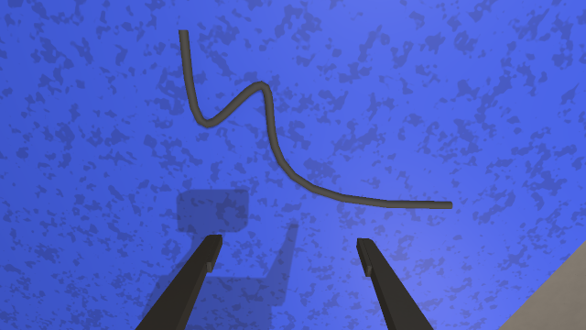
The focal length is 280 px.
> How far above or below the gripper's pointing line is point <333, 26> in the wrist camera image, in centimeters? Roughly is fine. Number only. Use signs: + is up.
9
> Does point <8, 182> appear on the right-hand side relative to the gripper? Yes or no?
No.
> Measure how far point <91, 113> is from the gripper's fingertips. Report lengths in centimeters. Roughly is fine. Number only.
21
> Is point <333, 26> sitting left or right of the fingertips?
right
> how far forward must the claw go to be level with point <8, 182>
Report lengths in centimeters. Roughly is fine. Number only.
12
> How much approach distance remains between the fingertips and point <333, 26>, in centimeters? Roughly is fine. Number only.
12
